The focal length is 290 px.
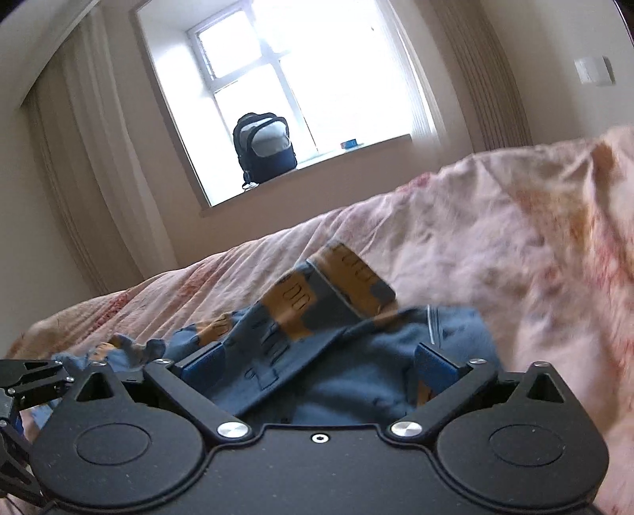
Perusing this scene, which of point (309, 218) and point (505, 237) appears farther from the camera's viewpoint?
point (309, 218)

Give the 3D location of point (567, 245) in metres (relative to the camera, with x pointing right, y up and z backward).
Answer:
(0.221, 0.024, -0.196)

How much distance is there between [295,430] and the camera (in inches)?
2.22

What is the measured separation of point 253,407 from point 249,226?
163.6 centimetres

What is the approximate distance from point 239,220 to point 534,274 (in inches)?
67.26

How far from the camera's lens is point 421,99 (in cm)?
121.9

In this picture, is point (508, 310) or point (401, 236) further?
point (401, 236)

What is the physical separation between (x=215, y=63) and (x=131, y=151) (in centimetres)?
113.8

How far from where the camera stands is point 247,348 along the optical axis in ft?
0.750

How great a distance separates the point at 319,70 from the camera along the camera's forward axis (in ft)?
6.190

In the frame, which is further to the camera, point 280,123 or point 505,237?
point 280,123

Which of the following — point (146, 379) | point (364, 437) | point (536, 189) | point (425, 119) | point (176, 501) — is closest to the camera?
point (176, 501)

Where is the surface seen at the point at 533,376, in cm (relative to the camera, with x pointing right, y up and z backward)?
(6.6, -3.2, -7.0)

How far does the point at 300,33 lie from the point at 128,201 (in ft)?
5.927

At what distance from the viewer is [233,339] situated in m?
0.236

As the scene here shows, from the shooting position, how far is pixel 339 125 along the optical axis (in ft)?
6.732

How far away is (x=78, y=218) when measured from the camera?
1695mm

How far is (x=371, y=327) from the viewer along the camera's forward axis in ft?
0.644

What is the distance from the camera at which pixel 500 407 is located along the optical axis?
0.186 ft

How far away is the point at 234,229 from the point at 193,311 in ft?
4.733

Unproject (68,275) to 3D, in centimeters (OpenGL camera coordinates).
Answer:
(-208.6, -3.2, -176.5)

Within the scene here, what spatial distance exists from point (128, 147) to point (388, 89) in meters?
1.895

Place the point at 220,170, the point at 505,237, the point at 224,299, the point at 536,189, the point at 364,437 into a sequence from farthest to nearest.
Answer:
the point at 220,170 → the point at 224,299 → the point at 536,189 → the point at 505,237 → the point at 364,437
